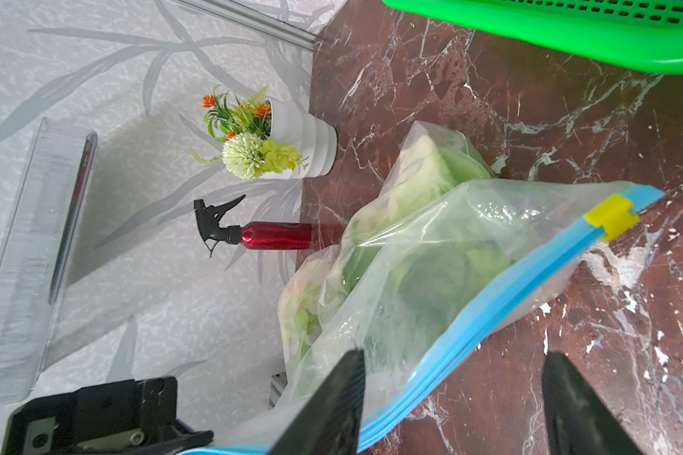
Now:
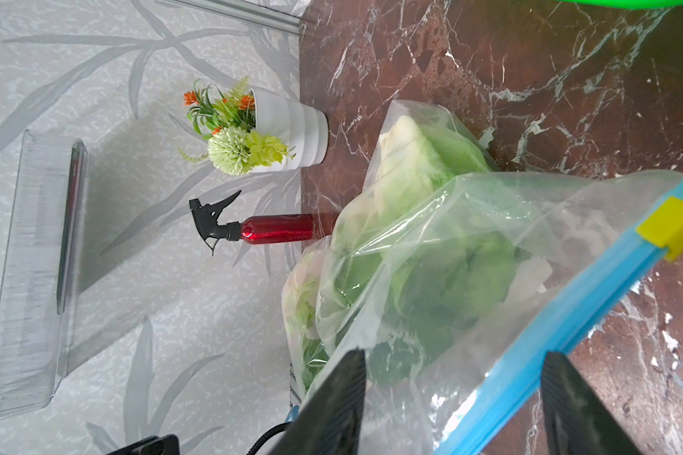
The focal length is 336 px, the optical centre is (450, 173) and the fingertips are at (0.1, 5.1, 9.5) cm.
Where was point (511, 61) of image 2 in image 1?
[526, 98]
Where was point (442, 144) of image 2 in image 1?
[455, 163]
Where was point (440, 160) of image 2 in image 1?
[451, 175]
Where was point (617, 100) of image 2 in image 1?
[622, 141]
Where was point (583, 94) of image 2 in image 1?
[591, 133]
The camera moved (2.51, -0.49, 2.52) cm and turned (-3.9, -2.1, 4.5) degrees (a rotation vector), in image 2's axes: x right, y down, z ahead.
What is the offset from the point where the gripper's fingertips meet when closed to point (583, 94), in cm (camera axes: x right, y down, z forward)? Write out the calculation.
Match in image 1: (591, 133)
Lens distortion: small
With the camera's turn undone = (591, 133) rotated by (3.9, 2.1, -4.5) degrees = (603, 97)
Disparity in x = 603 - 583 = 20 px
Pixels from centre = 603 - 450 = 153 px
Depth = (focal length × move right - pixels from centre × move ahead) / disparity = (336 × 2.51 - 153 × 2.52) / 20 = (843.36 - 385.56) / 20 = 457.8 / 20 = 22.9 cm
Right of the camera ≈ 9.0 cm
Down from the camera ≈ -5.1 cm
Offset = (right, down, depth) - fingertips = (9.0, -5.1, 22.9) - (0.1, 5.1, 9.5) = (8.9, -10.2, 13.4) cm
Would closing now pinch that exact spot? no
